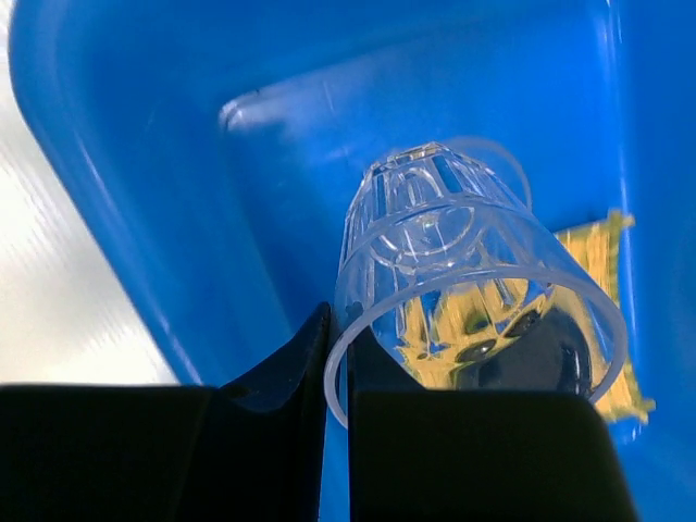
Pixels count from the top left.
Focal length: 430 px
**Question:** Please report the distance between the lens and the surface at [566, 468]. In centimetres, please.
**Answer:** Its depth is about 3.0 cm.

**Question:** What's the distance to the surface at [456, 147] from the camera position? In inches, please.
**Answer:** It's roughly 12.1 in from the lens.

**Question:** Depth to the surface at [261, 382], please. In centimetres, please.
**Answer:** I'd estimate 8.1 cm.

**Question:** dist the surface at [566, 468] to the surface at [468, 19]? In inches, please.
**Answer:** Approximately 12.3 in.

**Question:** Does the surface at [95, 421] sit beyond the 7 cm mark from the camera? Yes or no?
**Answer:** No

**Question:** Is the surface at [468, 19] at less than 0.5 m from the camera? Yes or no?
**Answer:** Yes

